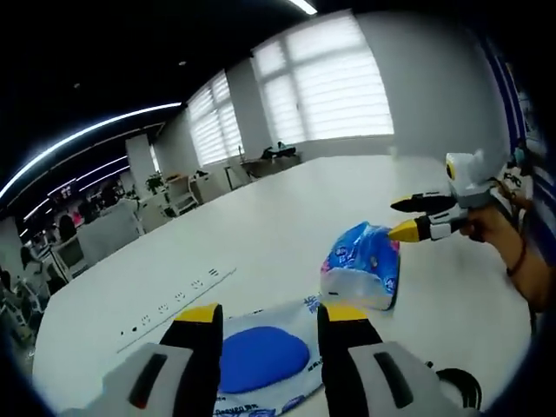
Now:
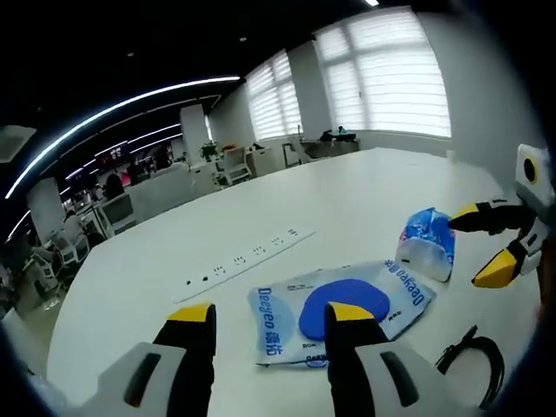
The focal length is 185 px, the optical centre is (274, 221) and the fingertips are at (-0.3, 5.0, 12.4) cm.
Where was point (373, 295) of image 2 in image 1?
[288, 344]
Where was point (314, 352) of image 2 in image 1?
[224, 405]
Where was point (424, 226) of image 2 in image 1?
[350, 250]
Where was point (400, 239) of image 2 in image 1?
[321, 270]
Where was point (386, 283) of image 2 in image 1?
[304, 327]
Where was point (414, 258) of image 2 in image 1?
[343, 290]
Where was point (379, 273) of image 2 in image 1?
[296, 315]
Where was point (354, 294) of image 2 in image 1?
[265, 344]
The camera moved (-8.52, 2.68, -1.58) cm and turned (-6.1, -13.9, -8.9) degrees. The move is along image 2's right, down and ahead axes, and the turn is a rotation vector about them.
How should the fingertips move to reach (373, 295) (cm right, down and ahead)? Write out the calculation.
In image 1: (288, 344)
Lens distortion: too large to triangulate
Depth by eye: about 18.9 cm
Right of the camera: about 12.2 cm
Down from the camera: about 9.1 cm
From the fingertips = (right, down, depth) - fingertips = (12.2, 9.1, 18.9) - (-0.3, 5.0, 12.4) = (12.5, 4.1, 6.5) cm
Is that point where the fingertips would close? no
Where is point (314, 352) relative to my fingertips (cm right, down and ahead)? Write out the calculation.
In image 1: (224, 405)
Lens distortion: too large to triangulate
Depth by eye: about 14.7 cm
Right of the camera: about 4.0 cm
Down from the camera: about 13.1 cm
From the fingertips = (right, down, depth) - fingertips = (4.0, 13.1, 14.7) - (-0.3, 5.0, 12.4) = (4.3, 8.1, 2.3) cm
Is that point where the fingertips would close? no
